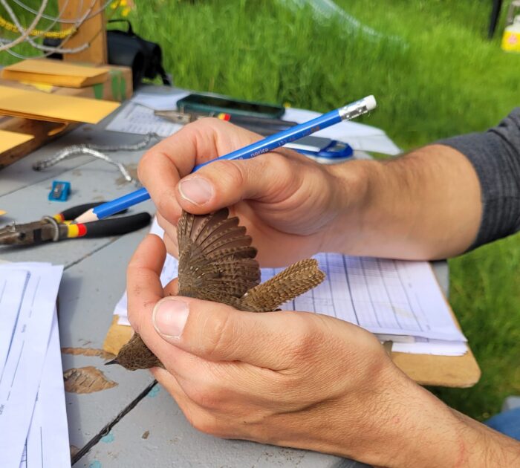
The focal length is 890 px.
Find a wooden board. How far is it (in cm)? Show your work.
Pixel: (403, 360)
Endpoints: (106, 336), (478, 372)
Apparent span = √((478 − 106)² + (372 − 336)²) = 374 px
True span ≈ 20.6 cm
Depth = focal length × true span ÷ apparent span = 890 × 20.6 ÷ 374 = 49.0 cm
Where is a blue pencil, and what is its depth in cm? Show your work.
Pixel: (245, 154)
Endpoints: (78, 221), (374, 100)
Apparent span = √((374 − 78)² + (221 − 100)²) = 320 px
True span ≈ 19.6 cm
Depth = focal length × true span ÷ apparent span = 890 × 19.6 ÷ 320 = 54.5 cm
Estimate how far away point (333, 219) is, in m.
0.577
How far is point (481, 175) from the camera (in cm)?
64.5
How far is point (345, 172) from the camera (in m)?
0.588
